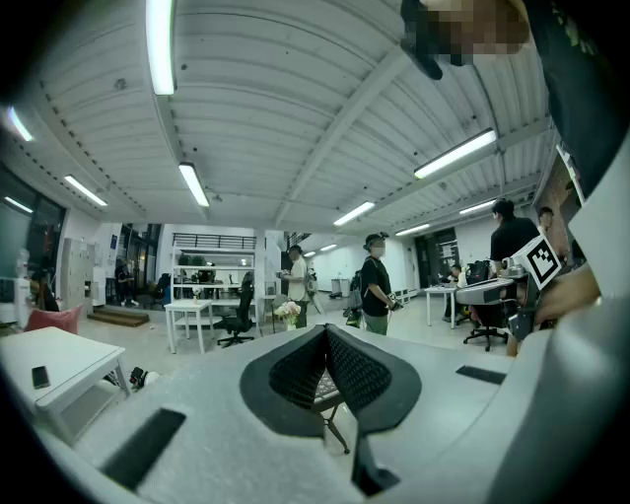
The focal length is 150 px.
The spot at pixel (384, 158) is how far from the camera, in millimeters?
Approximately 1962 millimeters.
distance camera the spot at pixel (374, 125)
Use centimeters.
Looks like 140.7 centimeters.
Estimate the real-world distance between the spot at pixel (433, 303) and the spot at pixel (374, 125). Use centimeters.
About 494.2 centimeters apart.
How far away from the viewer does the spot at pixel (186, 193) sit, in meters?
Maybe 2.419 meters.
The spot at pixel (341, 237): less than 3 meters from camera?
no
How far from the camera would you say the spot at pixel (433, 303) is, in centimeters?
377.1 centimeters, roughly.
